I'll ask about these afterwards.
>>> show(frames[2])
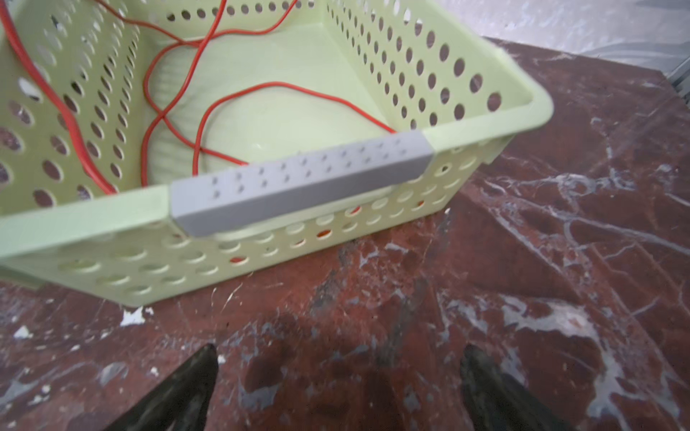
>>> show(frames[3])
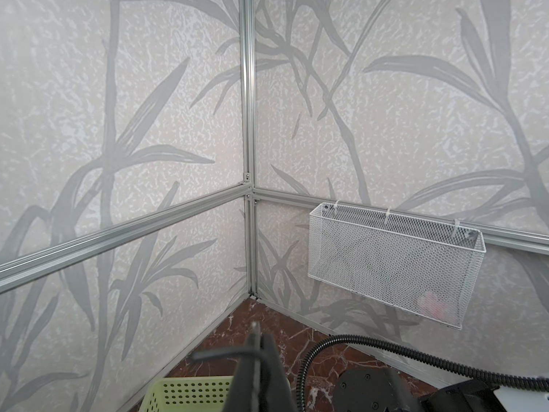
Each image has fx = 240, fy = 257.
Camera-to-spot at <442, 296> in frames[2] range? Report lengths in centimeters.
The distance between the lens and the spot at <442, 296> in frames[2] is 14.0 centimetres.
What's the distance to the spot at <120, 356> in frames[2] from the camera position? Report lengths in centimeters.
The camera is separated from the spot at <120, 356> in frames[2] by 11.7 centimetres.
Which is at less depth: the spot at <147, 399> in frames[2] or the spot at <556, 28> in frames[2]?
Of the two, the spot at <147, 399> in frames[2] and the spot at <556, 28> in frames[2], the one nearest the camera is the spot at <147, 399> in frames[2].
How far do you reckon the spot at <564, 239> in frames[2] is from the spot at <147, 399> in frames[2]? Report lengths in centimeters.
The 3D distance between the spot at <564, 239> in frames[2] and the spot at <147, 399> in frames[2] comes to 23.2 centimetres.
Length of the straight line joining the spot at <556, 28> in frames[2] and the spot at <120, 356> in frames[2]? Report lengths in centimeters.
The straight-line distance between the spot at <556, 28> in frames[2] and the spot at <120, 356> in frames[2] is 53.4 centimetres.
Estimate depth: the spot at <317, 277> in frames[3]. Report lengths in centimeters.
The depth at the spot at <317, 277> in frames[3] is 66.7 centimetres.
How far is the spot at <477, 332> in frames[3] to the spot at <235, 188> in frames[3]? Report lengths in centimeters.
The distance of the spot at <477, 332> in frames[3] from the spot at <235, 188> in frames[3] is about 70.7 centimetres.
